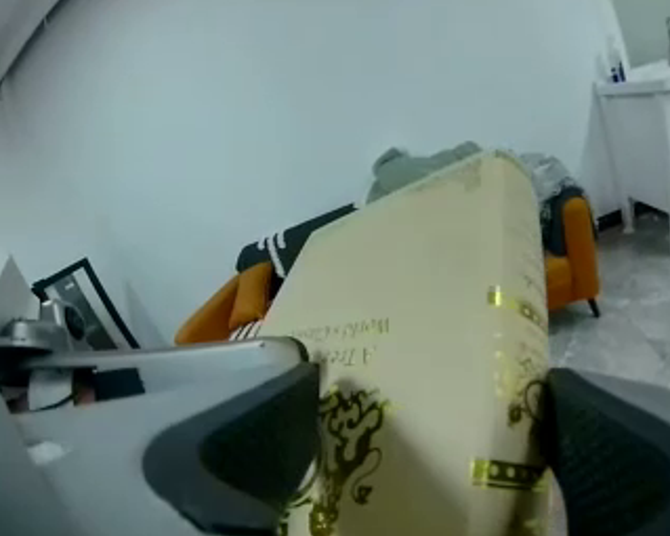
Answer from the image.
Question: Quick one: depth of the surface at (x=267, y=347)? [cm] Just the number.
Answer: 11.6

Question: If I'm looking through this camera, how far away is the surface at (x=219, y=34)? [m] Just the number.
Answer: 1.383

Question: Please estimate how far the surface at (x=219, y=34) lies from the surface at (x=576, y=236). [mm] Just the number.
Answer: 1830

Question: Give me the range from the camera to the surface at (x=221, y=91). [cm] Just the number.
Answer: 151.2

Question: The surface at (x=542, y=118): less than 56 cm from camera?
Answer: no

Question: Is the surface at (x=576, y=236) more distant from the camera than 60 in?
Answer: no

